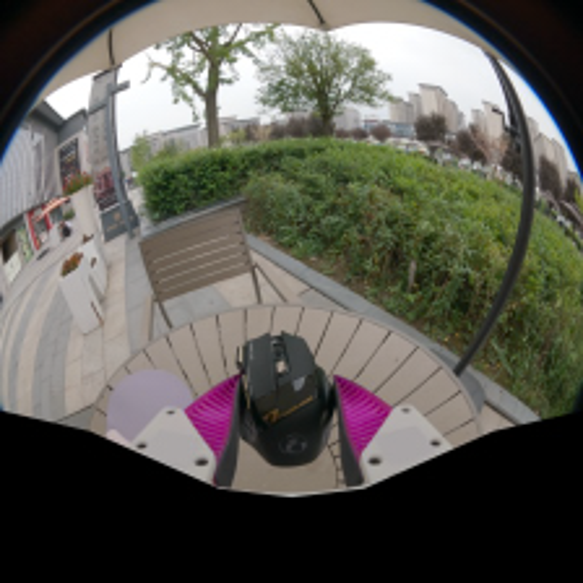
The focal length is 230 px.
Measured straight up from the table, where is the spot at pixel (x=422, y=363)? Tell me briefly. It's 0 mm up.
